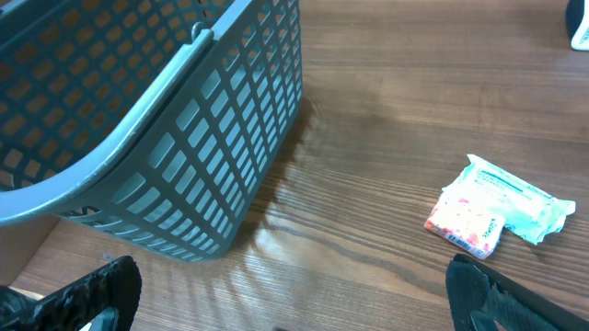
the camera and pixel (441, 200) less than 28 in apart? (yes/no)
Yes
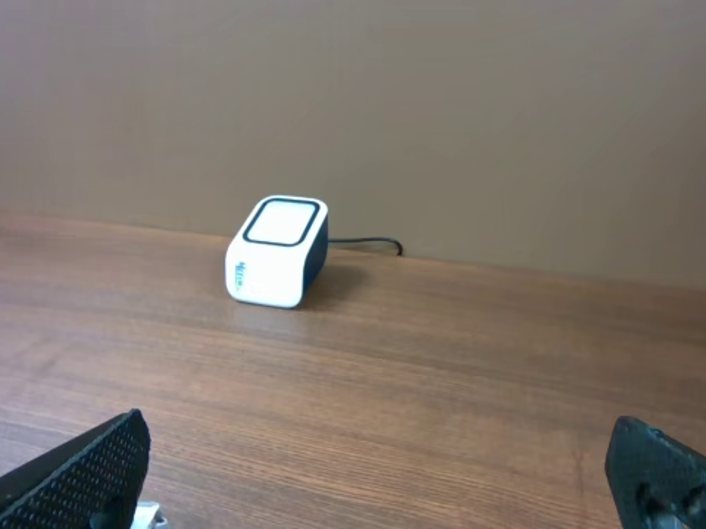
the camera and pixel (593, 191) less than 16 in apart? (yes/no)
No
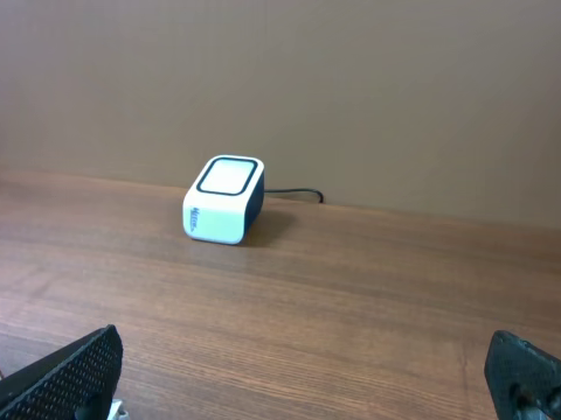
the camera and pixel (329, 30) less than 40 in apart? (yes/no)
Yes
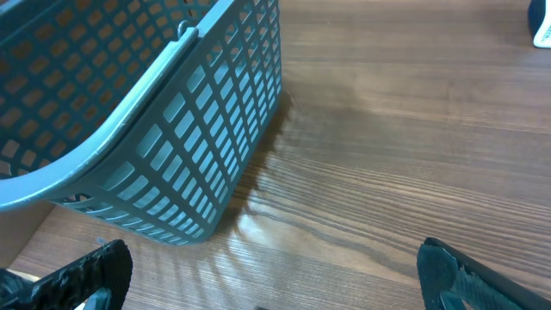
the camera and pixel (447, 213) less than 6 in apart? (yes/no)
No
